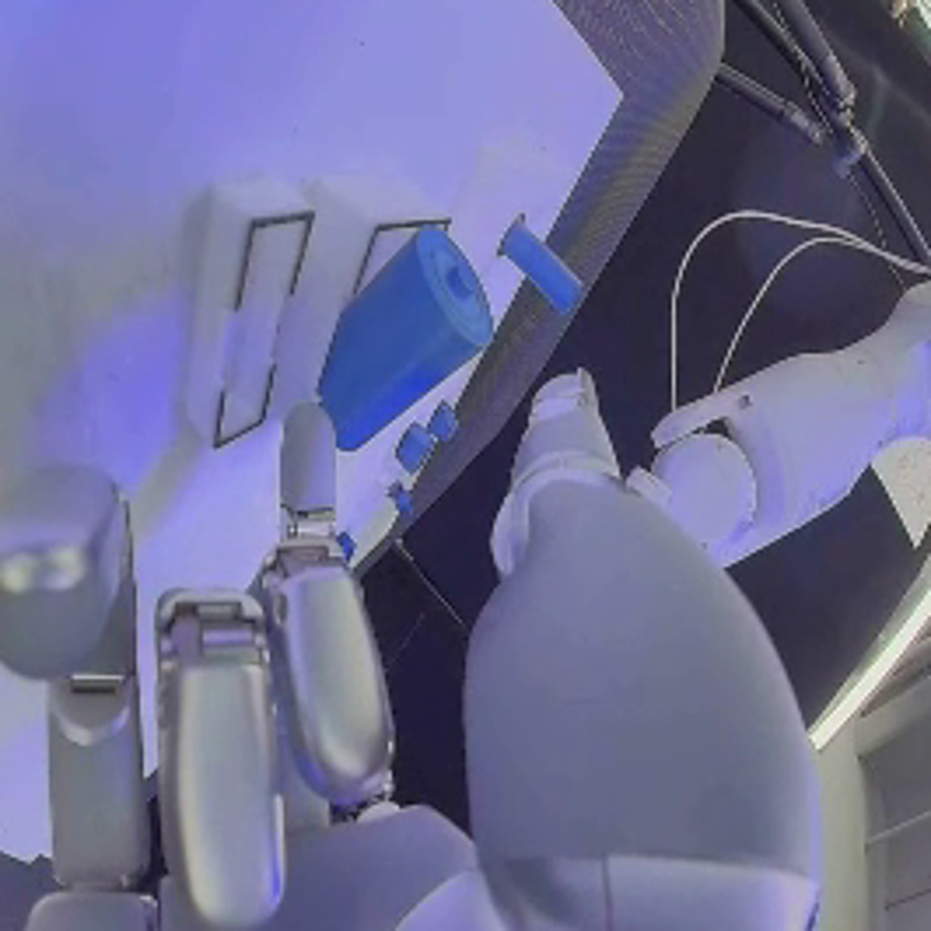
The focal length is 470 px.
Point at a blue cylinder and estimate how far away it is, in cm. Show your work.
Position in the image: (407, 330)
Opposite edges: (321, 392), (474, 271)
Size in the image = sqrt((474 - 321)^2 + (392 - 271)^2) = 195 px
Physical size ≈ 5.1 cm
Depth = focal length * physical size / size in the image = 470 * 5.1 / 195 = 12.3 cm
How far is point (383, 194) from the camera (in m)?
0.113
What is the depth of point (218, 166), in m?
0.080
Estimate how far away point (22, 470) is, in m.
0.082
